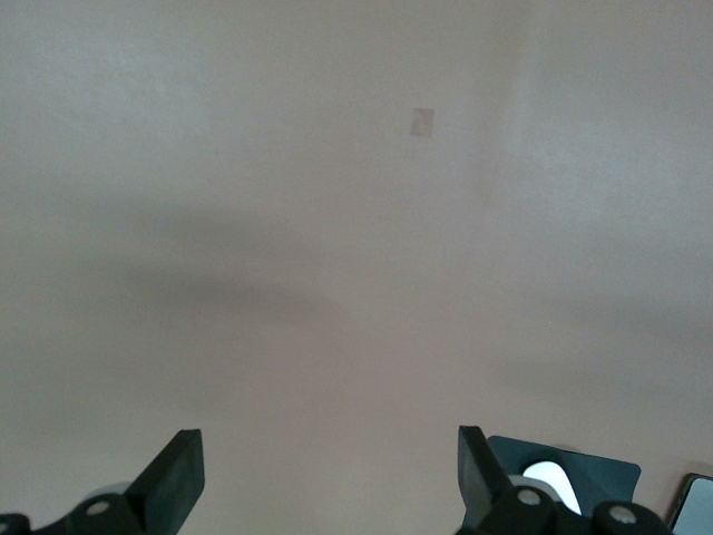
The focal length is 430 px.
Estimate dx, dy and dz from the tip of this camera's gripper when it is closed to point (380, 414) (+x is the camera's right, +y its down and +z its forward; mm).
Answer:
(37, 119, 389)

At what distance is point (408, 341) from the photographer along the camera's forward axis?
0.531m

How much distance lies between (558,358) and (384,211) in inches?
11.01

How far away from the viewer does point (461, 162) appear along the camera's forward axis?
48.6 cm

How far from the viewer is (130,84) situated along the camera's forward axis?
482 millimetres

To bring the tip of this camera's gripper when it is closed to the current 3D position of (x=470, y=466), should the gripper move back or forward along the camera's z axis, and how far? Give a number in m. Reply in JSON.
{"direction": "back", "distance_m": 0.034}

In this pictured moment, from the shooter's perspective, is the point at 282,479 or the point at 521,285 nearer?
the point at 521,285

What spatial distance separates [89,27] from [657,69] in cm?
61.8

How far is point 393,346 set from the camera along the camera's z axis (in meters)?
0.533

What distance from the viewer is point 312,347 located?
1.764ft

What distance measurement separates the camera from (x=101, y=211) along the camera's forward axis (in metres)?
0.513

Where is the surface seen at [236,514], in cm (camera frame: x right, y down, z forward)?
(-17.1, 33.5, 59.4)

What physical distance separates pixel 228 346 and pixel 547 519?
0.492m

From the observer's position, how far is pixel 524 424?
0.547 metres

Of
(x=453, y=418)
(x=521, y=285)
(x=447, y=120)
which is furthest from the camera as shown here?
(x=453, y=418)

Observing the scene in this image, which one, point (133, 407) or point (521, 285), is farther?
point (133, 407)

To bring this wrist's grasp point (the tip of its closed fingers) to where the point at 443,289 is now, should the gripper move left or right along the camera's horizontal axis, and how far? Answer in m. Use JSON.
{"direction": "right", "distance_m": 0.111}

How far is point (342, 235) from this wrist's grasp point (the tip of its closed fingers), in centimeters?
36.0

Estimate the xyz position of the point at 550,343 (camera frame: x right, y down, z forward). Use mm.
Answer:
(233, 87, 525)

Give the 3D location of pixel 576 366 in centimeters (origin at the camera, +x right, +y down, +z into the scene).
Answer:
(26.7, 11.6, 52.9)

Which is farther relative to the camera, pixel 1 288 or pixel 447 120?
pixel 1 288

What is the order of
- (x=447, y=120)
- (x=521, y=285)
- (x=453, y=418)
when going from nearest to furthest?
(x=447, y=120), (x=521, y=285), (x=453, y=418)

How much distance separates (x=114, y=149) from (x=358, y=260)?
311mm

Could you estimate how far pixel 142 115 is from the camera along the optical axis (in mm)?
488

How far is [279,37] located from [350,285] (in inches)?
11.31

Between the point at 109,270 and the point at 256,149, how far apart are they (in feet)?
0.778

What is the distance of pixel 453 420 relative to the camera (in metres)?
0.550
